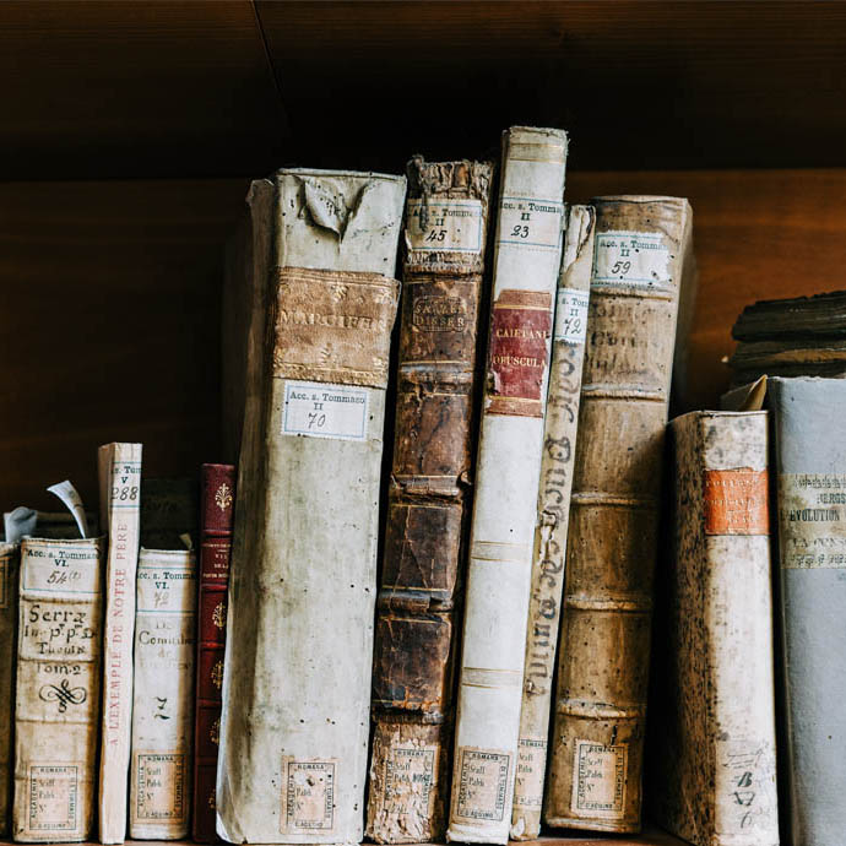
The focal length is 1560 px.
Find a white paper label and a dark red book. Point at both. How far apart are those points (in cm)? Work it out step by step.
White paper label: pixel (325, 411), depth ≈ 61.1 cm
Dark red book: pixel (211, 634), depth ≈ 61.6 cm
Offset across the image ≈ 9.9 cm
Depth offset = 61.6 - 61.1 = 0.5 cm
Straight-line distance = √(offset across the image² + depth offset²) = √(9.9² + 0.5²) = 9.9 cm
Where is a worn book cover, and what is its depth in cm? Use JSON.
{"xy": [305, 504], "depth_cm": 60.8}
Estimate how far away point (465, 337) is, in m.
0.620
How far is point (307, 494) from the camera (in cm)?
60.8
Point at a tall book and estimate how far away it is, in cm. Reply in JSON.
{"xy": [426, 500], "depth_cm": 61.5}
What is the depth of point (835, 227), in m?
0.758
